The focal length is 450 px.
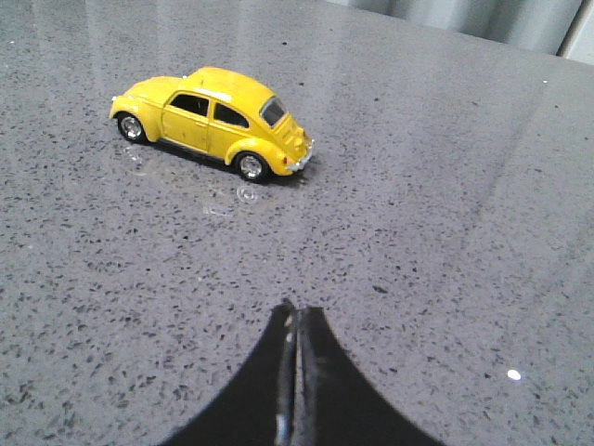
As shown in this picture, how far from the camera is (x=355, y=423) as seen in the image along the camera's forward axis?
6.7cm

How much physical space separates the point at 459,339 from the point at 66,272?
15.2 cm

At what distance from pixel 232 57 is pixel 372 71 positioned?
0.12 m

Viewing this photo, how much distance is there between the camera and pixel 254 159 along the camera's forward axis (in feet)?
0.75

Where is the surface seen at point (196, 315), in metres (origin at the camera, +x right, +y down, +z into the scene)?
(-0.038, 0.037, 0.165)

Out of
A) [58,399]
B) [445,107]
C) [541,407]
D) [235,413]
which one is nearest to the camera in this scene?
[235,413]

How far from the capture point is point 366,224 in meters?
0.23

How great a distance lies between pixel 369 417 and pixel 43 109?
0.858ft

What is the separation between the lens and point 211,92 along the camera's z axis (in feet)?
0.74

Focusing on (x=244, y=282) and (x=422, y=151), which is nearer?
(x=244, y=282)

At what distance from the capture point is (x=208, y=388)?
0.14 m

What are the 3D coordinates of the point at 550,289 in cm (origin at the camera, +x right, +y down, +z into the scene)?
(11.5, 3.5, 21.1)

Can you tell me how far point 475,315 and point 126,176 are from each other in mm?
172

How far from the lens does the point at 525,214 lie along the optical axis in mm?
260

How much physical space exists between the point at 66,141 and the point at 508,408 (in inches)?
9.19

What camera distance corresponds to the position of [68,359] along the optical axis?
0.14 metres

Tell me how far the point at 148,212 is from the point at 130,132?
0.06 m

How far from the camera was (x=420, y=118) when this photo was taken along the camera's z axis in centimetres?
34.2

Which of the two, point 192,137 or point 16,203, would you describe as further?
point 192,137

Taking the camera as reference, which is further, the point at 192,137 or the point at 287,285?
the point at 192,137

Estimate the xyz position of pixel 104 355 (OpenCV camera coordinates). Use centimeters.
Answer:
(-6.3, 4.6, 14.7)

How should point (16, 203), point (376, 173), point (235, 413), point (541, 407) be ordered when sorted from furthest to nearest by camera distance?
point (376, 173), point (16, 203), point (541, 407), point (235, 413)

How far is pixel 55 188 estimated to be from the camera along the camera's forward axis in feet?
0.68
